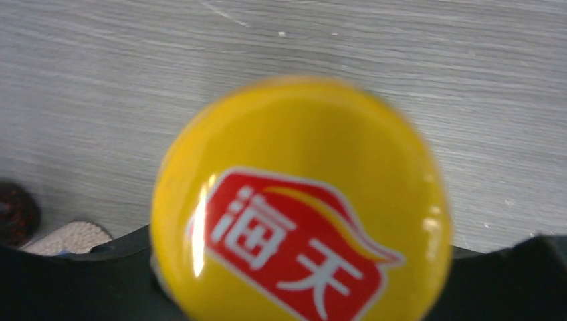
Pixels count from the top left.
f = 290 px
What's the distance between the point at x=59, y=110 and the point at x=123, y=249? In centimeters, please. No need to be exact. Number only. 22
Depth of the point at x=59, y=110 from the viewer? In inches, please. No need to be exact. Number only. 9
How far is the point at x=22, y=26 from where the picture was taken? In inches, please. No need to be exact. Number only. 9
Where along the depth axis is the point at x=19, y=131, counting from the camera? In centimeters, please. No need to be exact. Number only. 24
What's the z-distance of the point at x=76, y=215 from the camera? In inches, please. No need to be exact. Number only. 10
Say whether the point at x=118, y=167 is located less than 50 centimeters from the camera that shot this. yes
